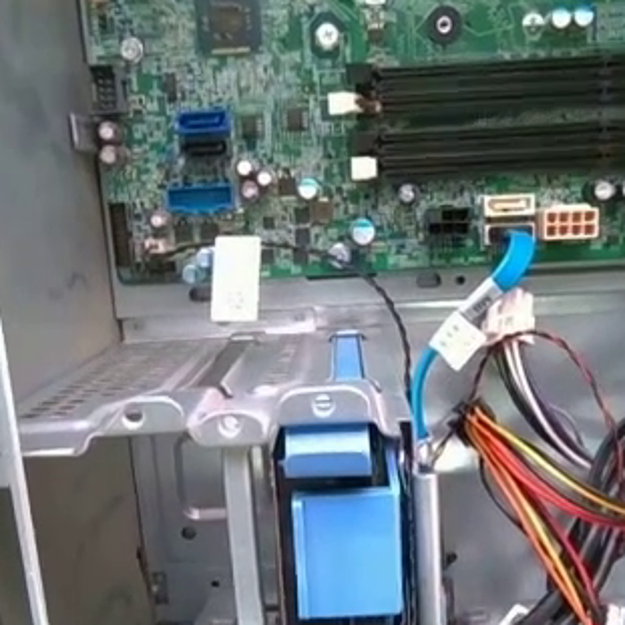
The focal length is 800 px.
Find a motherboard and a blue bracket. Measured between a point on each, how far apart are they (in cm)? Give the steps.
Motherboard: at (380, 95), depth ≈ 26.1 cm
Blue bracket: at (344, 509), depth ≈ 15.6 cm
Gap in the image plane ≈ 12.4 cm
Depth gap = 26.1 - 15.6 = 10.5 cm
Distance = √(gap in the image plane² + depth gap²) = √(12.4² + 10.5²) = 16.2 cm
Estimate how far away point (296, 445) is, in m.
0.149
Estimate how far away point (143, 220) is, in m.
0.277
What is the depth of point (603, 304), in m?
0.295
